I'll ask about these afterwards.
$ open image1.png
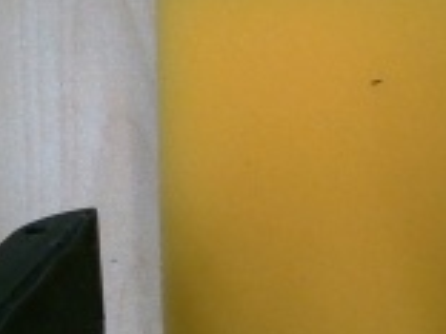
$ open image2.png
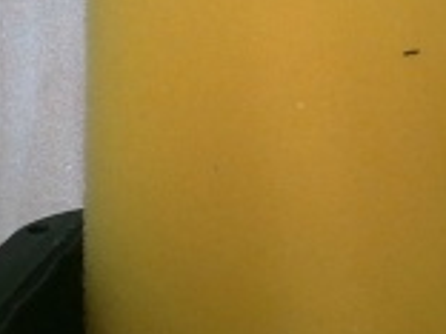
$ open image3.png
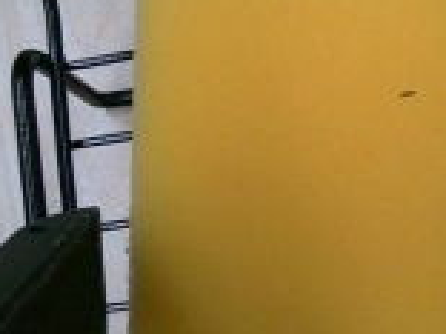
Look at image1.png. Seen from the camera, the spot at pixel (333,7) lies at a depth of 4.7 inches.
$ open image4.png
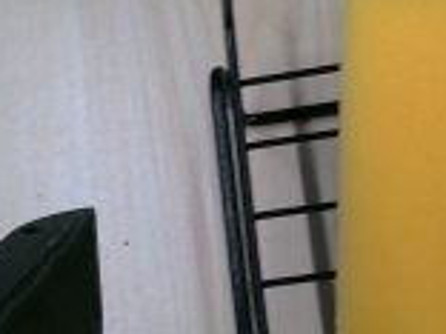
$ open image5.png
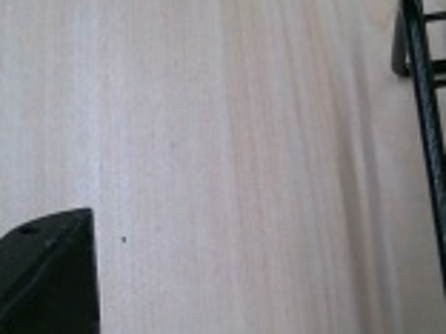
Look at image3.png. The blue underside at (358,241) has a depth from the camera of 3.8 inches.
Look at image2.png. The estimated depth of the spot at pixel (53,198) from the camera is 4.7 inches.
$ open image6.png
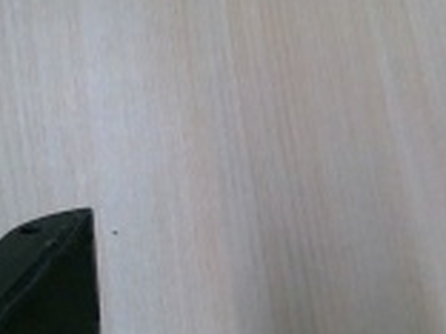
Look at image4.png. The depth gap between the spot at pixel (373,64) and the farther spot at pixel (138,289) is 2.4 inches.
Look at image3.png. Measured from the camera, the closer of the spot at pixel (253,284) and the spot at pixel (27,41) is the spot at pixel (253,284).
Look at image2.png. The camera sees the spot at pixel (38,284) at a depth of 2.9 inches.
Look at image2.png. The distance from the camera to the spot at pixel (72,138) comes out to 4.7 inches.
